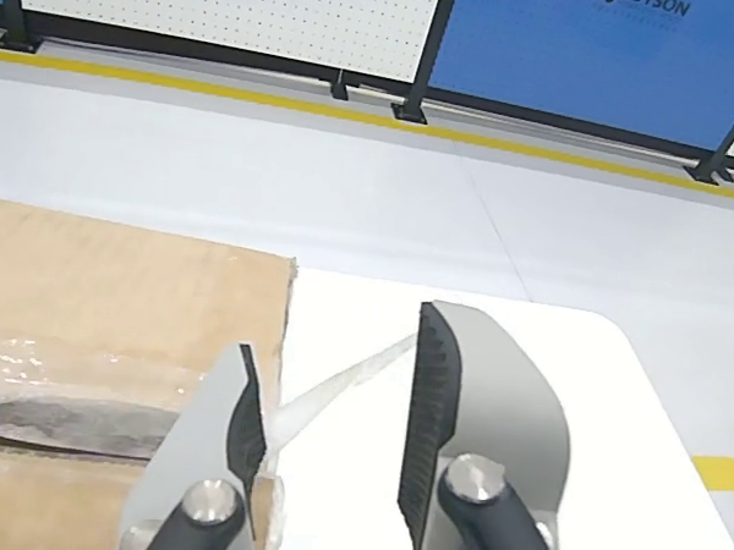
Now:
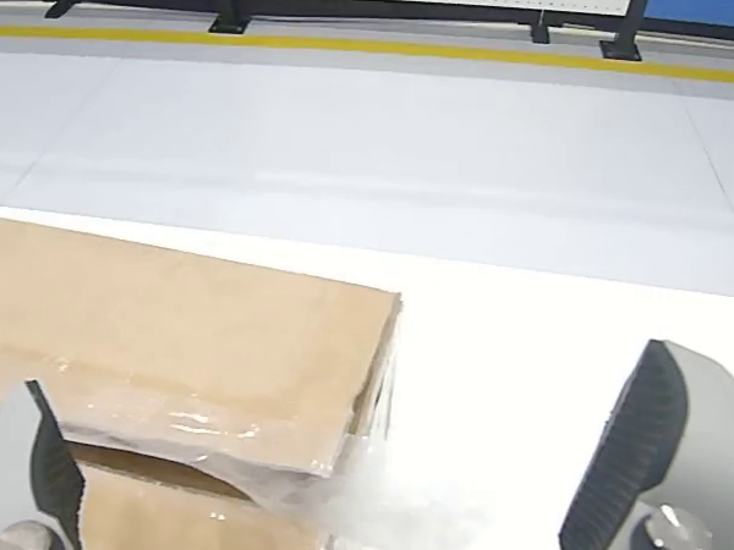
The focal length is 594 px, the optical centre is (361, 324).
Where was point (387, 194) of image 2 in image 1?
[193, 231]
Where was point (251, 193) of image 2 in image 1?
hidden
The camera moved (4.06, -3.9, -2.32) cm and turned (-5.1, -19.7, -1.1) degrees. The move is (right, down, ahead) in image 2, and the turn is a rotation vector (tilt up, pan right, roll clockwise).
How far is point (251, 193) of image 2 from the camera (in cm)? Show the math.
Match in image 1: hidden, so can't triangulate
Depth ≈ 163.0 cm
